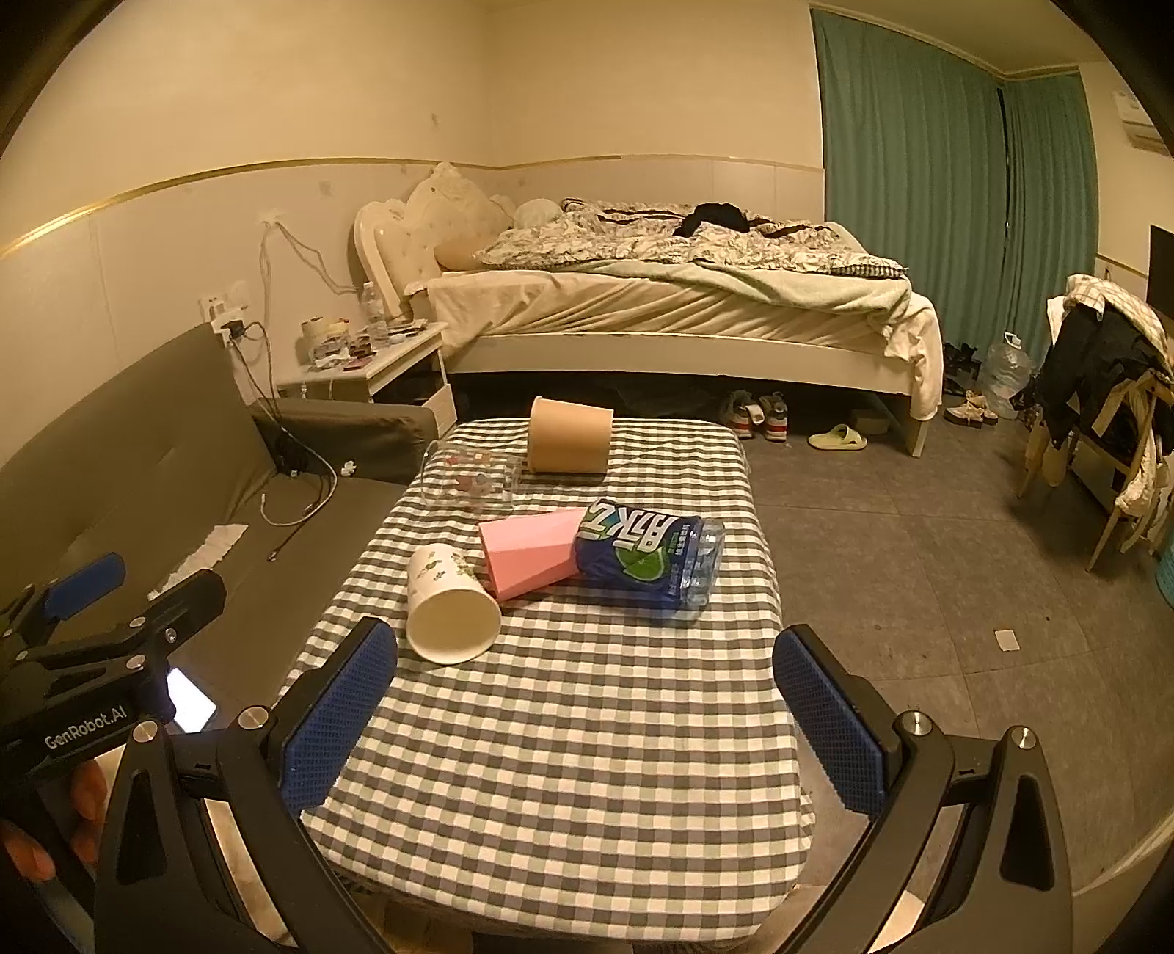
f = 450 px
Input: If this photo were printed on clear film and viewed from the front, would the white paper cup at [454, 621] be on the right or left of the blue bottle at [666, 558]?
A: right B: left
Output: B
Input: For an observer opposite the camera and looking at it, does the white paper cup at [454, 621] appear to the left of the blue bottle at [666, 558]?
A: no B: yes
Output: A
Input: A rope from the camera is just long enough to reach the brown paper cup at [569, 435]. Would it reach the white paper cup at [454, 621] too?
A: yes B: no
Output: A
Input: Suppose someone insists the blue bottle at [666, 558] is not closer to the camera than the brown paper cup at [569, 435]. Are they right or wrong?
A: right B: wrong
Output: B
